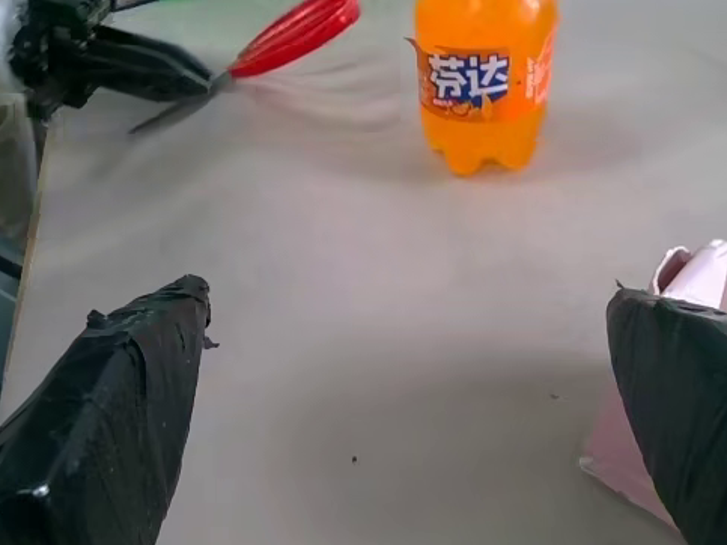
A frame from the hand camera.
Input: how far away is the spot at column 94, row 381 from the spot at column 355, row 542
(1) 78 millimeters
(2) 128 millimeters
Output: 2
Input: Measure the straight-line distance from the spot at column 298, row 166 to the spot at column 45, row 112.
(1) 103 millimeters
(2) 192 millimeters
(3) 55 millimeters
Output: 2
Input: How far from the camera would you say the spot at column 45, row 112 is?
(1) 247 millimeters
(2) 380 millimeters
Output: 2
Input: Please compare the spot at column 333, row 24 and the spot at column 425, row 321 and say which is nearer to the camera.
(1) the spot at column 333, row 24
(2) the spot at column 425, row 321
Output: 2
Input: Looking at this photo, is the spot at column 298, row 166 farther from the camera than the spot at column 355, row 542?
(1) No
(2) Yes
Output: 2
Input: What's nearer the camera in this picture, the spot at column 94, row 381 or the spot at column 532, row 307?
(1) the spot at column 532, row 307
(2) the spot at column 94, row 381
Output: 2
